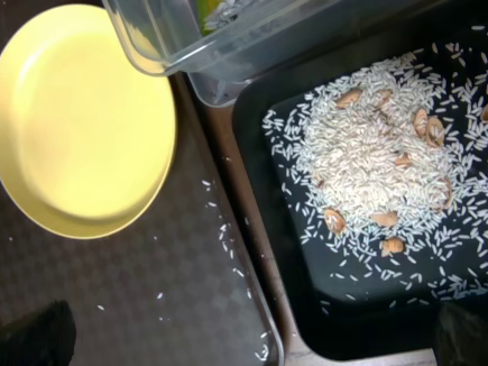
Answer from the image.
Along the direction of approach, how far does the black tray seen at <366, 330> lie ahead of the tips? 12.4 centimeters
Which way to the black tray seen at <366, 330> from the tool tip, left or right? Right
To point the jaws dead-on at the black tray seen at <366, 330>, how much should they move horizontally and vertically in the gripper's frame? 8.2 centimeters to the right / 11.9 centimeters down
